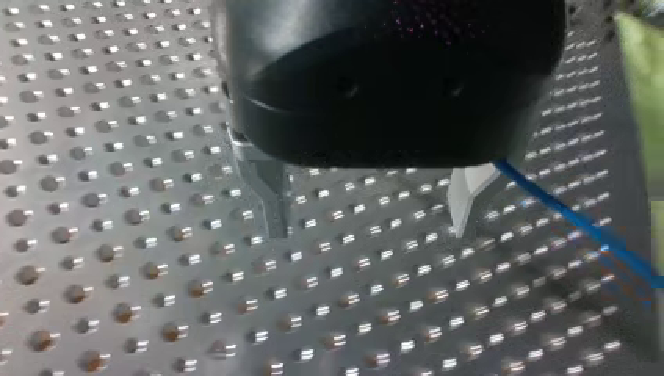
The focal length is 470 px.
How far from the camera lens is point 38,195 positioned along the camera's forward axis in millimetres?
205

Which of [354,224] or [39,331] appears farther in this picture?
[354,224]

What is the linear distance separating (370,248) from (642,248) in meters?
0.167

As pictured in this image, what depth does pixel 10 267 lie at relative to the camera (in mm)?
185

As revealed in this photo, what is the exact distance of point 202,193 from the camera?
0.225 meters

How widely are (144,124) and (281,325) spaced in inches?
4.90

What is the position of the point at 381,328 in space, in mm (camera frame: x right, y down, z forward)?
(19, 54, 206)

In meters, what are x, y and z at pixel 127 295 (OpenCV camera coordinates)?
(-0.083, 0.037, 0.189)

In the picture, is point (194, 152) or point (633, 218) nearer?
point (194, 152)

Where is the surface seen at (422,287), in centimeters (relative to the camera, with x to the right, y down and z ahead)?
(4.0, 4.0, 22.4)

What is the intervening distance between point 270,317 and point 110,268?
6.8 centimetres

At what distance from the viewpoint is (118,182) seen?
218 millimetres

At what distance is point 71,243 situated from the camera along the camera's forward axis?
196 millimetres

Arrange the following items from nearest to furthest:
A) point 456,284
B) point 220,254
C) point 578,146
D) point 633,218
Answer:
point 220,254 < point 456,284 < point 633,218 < point 578,146

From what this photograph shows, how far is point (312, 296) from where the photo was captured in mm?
208

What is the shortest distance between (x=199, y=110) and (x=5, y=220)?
0.103 metres

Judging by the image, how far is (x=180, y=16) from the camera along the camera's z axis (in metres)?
0.297

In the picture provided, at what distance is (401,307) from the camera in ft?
0.705

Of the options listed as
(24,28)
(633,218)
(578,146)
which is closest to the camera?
(24,28)

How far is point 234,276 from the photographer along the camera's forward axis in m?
0.204

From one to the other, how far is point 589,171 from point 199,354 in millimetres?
257

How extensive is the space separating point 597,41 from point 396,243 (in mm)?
301

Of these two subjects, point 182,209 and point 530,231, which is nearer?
point 182,209
